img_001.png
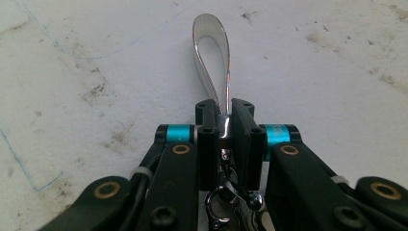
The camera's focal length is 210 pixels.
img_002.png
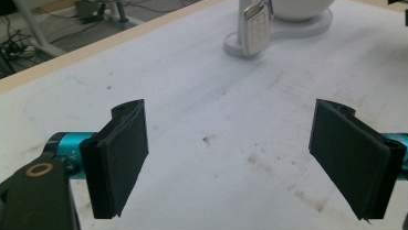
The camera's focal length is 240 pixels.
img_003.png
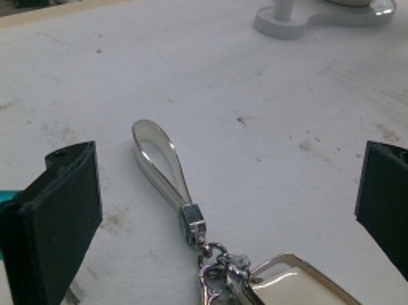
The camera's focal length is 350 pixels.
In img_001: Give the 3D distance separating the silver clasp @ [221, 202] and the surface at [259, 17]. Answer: The distance is about 5.4 in.
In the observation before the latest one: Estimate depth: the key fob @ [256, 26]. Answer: The depth is 12.7 in.
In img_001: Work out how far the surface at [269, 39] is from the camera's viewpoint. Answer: About 5.8 in from the camera.
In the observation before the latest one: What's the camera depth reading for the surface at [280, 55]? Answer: The depth is 14.2 in.
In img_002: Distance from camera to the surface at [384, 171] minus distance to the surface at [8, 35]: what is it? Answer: Estimated -62.8 in.
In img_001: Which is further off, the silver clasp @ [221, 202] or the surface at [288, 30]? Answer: The surface at [288, 30] is further away.
